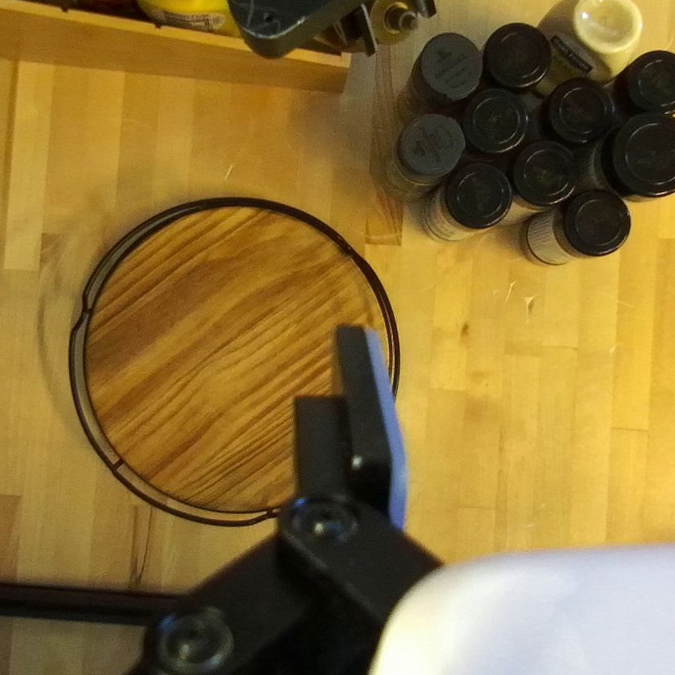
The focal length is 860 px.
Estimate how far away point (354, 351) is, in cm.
13.4
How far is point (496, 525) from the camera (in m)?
0.666
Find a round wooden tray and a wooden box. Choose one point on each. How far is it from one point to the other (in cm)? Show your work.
Round wooden tray: at (221, 293), depth ≈ 64.8 cm
Wooden box: at (35, 32), depth ≈ 60.7 cm
Gap in the image plane ≈ 22.5 cm
Depth gap = 64.8 − 60.7 = 4.1 cm
Straight-line distance = √(gap in the image plane² + depth gap²) = √(22.5² + 4.1²) = 22.9 cm
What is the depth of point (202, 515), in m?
0.648
